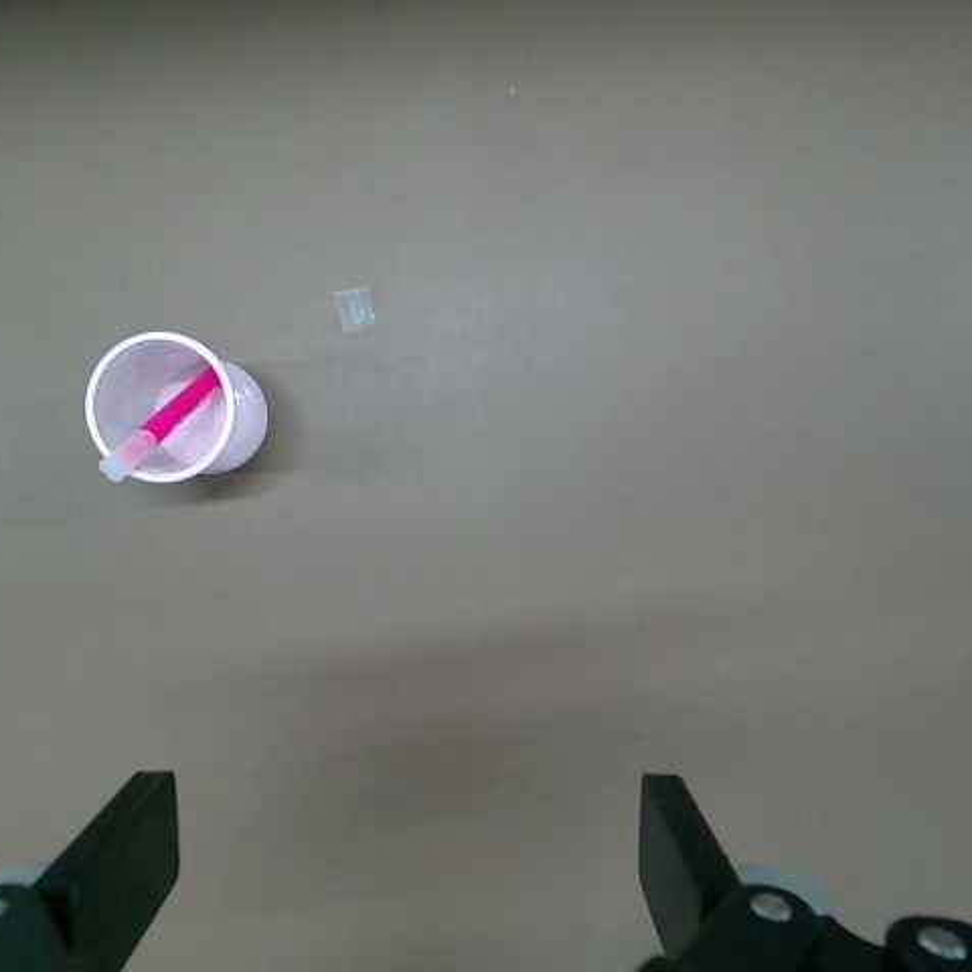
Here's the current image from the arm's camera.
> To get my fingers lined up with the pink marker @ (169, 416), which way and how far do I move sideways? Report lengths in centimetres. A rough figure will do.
17 centimetres to the left
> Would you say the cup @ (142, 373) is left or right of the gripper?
Left
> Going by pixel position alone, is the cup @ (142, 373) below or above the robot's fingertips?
Above
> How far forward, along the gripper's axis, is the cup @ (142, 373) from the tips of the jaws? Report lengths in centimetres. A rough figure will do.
About 35 centimetres
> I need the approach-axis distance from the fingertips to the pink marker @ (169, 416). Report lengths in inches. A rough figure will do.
About 13 inches
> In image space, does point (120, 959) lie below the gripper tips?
Yes
